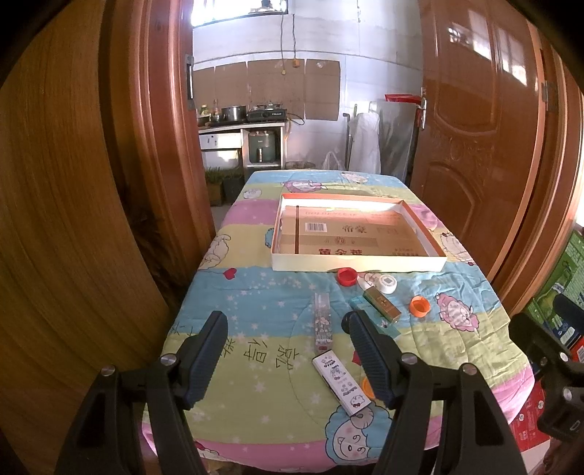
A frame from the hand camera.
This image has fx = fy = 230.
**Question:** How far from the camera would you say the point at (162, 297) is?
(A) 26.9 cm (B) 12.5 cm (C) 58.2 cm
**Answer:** A

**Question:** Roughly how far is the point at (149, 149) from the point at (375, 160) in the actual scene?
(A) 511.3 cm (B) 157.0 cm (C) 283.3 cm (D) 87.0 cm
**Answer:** B

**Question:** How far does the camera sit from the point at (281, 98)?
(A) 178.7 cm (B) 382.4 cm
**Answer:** A

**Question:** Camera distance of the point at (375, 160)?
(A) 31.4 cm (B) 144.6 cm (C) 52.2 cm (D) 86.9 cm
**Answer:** B

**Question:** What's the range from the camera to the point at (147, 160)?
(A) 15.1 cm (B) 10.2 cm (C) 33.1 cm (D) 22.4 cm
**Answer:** D

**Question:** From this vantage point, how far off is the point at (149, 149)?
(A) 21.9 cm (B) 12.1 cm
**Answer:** A

